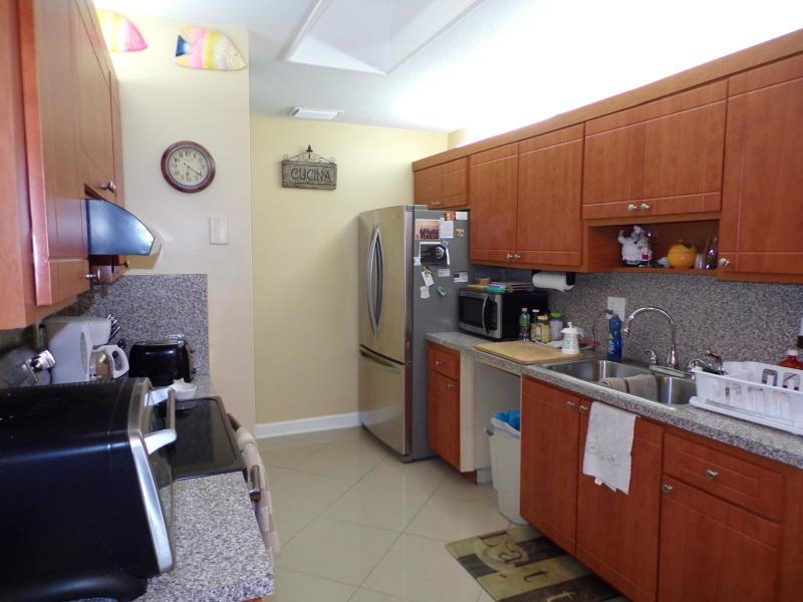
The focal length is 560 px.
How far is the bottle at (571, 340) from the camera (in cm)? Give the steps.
Edge pixels: (570, 322), (570, 355)
True span ≈ 18.2 cm
Apparent span = 355 − 322 = 33 px
Depth = focal length × true span ÷ apparent span = 560 × 18.2 ÷ 33 = 308.8 cm
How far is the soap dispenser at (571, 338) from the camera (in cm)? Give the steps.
Edge pixels: (570, 322), (570, 355)
True span ≈ 18.2 cm
Apparent span = 355 − 322 = 33 px
Depth = focal length × true span ÷ apparent span = 560 × 18.2 ÷ 33 = 308.8 cm
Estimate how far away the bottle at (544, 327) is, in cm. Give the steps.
Edge pixels: (543, 314), (546, 343)
True span ≈ 18.5 cm
Apparent span = √((546 − 543)² + (343 − 314)²) = 29 px
Depth = focal length × true span ÷ apparent span = 560 × 18.5 ÷ 29 = 357.2 cm
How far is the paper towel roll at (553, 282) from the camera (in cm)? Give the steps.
Edge pixels: (531, 280), (575, 282)
True span ≈ 26.5 cm
Apparent span = √((575 − 531)² + (282 − 280)²) = 44 px
Depth = focal length × true span ÷ apparent span = 560 × 26.5 ÷ 44 = 337.3 cm
